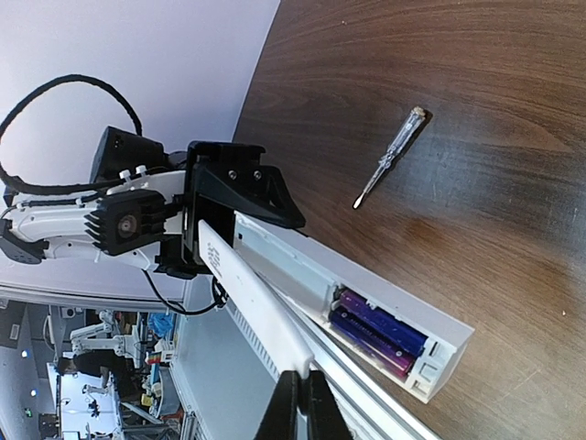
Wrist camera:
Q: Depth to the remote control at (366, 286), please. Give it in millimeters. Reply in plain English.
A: The camera sees the remote control at (366, 286) at a depth of 123mm.
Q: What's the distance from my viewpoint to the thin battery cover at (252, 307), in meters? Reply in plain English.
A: In camera coordinates, the thin battery cover at (252, 307) has a depth of 0.125m.
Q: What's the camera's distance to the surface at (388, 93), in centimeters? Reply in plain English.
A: The depth of the surface at (388, 93) is 32.8cm.
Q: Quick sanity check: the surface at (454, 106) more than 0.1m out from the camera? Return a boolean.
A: true
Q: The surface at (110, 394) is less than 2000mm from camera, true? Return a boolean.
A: false
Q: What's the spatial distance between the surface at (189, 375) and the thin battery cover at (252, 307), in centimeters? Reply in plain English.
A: Measured point to point, the surface at (189, 375) and the thin battery cover at (252, 307) are 75.5cm apart.
